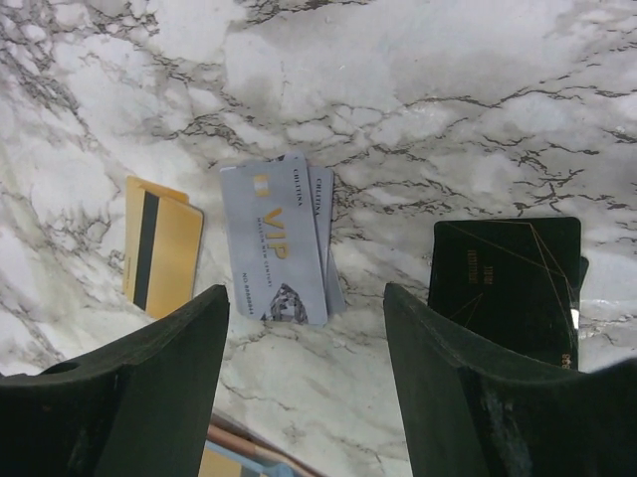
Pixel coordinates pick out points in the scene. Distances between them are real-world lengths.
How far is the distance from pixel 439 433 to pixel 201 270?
0.613ft

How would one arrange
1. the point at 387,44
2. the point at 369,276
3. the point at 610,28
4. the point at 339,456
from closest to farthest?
the point at 610,28
the point at 387,44
the point at 369,276
the point at 339,456

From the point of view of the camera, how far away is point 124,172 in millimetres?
252

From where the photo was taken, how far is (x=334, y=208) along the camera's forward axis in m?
0.191

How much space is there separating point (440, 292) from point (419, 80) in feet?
0.299

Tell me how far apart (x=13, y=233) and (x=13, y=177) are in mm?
51

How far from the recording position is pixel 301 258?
0.201m

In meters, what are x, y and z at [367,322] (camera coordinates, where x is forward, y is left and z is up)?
(0.197, -0.023, -0.041)

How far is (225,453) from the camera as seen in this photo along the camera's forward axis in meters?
0.245

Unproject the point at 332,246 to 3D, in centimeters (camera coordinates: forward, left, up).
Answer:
(19.6, -0.6, -0.3)

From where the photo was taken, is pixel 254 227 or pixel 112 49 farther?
pixel 112 49

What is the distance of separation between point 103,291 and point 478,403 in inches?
11.73

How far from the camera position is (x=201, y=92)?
8.30 inches

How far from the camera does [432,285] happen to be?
0.176m

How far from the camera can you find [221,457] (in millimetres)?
246

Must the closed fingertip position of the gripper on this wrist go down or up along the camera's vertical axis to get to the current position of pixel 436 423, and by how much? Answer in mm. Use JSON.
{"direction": "down", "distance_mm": 21}

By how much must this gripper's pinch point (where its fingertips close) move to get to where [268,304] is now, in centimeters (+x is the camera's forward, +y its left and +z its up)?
(6.8, 2.3, -1.6)

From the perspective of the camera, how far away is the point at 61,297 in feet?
1.053

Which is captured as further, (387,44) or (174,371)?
(387,44)

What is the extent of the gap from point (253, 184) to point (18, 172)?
0.232m

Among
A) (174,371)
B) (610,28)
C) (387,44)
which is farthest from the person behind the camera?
(387,44)

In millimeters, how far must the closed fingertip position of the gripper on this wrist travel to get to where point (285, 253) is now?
58

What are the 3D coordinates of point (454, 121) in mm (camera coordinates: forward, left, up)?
(158, -54, 48)

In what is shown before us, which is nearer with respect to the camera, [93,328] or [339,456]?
[339,456]

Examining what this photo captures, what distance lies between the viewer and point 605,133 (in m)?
0.137

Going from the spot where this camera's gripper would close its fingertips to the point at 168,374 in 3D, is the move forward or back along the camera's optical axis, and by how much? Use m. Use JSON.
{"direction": "back", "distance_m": 0.057}

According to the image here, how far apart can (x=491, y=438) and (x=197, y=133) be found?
0.676 feet
